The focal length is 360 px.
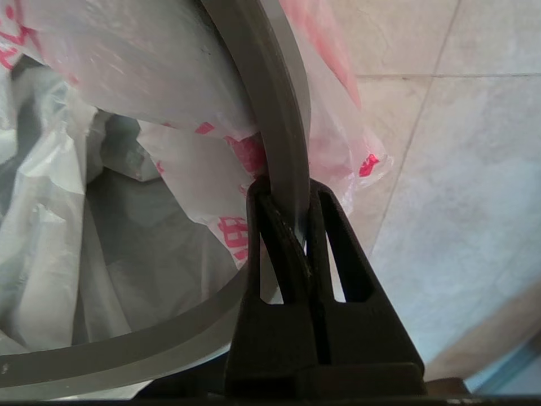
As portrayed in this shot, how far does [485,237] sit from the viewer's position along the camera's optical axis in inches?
24.72

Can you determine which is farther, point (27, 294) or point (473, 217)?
point (473, 217)

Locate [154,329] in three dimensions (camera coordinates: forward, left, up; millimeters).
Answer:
(173, 55, -60)

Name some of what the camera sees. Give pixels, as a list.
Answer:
- hoop (278,113)

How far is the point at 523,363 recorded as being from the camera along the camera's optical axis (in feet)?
3.238

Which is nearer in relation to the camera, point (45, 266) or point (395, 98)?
point (45, 266)

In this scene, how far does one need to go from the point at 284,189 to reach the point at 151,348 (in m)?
0.108

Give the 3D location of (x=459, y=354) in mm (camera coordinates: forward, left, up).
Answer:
(962, -504, -405)

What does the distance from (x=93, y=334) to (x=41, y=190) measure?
8.2 centimetres

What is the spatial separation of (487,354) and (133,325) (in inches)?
43.35

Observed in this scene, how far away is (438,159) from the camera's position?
49.6 cm

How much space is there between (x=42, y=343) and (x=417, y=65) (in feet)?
1.367

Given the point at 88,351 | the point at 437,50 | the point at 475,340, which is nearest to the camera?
the point at 88,351

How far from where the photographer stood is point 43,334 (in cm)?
19.2

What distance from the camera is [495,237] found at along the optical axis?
2.074 ft

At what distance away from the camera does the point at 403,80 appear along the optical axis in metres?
0.408

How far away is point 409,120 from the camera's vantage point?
0.446 meters

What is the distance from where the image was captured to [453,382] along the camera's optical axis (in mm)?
1064
